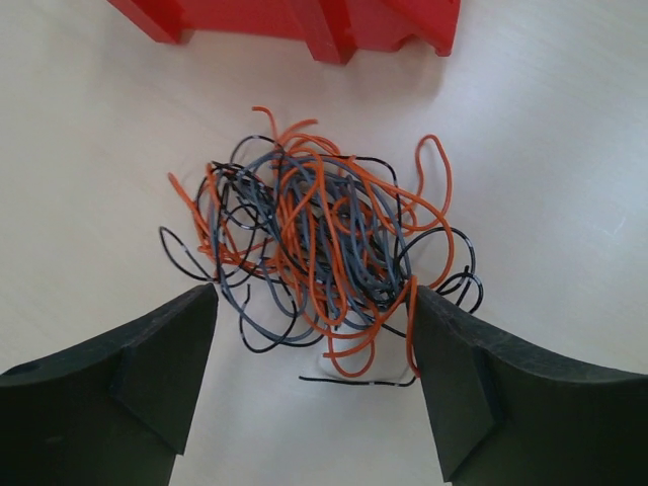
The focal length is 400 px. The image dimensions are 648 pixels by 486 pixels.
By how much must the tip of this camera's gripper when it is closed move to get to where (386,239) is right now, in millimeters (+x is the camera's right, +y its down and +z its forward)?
(32, -20, 24)

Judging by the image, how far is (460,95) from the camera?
184 mm

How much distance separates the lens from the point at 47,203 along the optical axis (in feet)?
0.756

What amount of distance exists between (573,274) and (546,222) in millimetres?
26

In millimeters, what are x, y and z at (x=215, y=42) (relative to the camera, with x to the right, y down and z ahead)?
(-59, -109, 208)

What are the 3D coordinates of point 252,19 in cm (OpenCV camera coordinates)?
(-3.4, -10.6, 18.2)

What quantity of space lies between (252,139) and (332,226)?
0.238 ft

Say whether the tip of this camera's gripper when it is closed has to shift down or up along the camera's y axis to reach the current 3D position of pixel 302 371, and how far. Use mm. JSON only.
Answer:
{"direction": "down", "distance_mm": 46}

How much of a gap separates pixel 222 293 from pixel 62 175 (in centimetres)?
12.1

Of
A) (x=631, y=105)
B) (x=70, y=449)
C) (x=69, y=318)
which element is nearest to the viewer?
(x=70, y=449)

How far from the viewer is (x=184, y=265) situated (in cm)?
21.3

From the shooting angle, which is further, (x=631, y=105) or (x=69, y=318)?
(x=69, y=318)

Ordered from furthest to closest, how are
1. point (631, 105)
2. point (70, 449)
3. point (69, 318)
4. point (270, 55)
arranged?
1. point (69, 318)
2. point (270, 55)
3. point (631, 105)
4. point (70, 449)

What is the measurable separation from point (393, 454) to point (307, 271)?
0.099m

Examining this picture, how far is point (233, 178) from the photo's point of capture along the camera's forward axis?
0.199 meters

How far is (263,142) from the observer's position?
0.203 meters

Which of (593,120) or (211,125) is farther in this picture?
(211,125)

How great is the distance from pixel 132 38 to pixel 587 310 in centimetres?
27.0

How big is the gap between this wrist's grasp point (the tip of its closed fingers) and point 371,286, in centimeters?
3.1

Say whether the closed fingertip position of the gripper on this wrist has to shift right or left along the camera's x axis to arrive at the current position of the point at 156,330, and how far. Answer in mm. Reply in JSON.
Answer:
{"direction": "left", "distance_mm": 37}

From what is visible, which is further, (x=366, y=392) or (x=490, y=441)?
(x=366, y=392)

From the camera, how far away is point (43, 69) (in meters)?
0.230

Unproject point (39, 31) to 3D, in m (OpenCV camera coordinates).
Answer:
(-0.168, -0.127, 0.230)

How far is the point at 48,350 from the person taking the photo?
0.232m

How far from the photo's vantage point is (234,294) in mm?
207

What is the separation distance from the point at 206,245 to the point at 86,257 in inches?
3.02

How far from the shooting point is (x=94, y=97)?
22.3 centimetres
